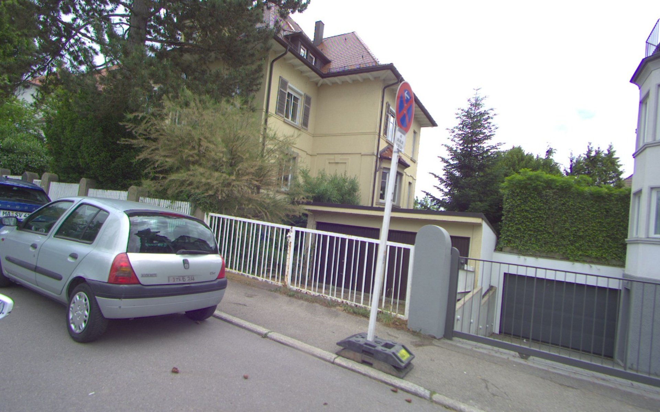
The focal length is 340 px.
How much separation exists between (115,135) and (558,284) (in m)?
16.5

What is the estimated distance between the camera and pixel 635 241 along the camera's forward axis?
34.8ft

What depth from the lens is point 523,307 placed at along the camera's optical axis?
13644mm

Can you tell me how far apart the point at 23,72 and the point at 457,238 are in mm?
15674

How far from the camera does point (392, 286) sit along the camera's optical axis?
11.1 meters

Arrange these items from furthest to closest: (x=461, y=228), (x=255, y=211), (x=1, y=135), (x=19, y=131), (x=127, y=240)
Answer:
1. (x=19, y=131)
2. (x=1, y=135)
3. (x=461, y=228)
4. (x=255, y=211)
5. (x=127, y=240)

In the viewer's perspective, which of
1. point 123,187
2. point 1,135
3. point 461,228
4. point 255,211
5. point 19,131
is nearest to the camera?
point 255,211

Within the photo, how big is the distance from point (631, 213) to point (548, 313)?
4.49m

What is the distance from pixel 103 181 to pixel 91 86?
10.8 ft

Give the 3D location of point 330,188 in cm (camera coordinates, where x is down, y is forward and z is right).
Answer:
(-104, 1357, -4)

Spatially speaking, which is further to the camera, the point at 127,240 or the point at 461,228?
the point at 461,228

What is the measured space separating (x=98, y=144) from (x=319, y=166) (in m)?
10.5

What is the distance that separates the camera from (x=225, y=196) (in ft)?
26.5

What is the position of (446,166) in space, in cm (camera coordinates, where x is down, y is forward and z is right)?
(-235, 1709, 580)

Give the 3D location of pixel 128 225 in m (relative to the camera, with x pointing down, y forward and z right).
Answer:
(0.10, 3.51, -2.10)

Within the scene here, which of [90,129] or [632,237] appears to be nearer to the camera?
[90,129]

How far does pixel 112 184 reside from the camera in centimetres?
1078

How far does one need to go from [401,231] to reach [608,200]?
8319mm

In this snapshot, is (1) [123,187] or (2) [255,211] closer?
(2) [255,211]

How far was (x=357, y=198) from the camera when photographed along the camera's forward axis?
17.1m

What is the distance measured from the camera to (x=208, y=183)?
8318mm

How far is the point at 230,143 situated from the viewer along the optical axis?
886 centimetres

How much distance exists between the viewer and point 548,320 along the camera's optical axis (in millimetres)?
13222
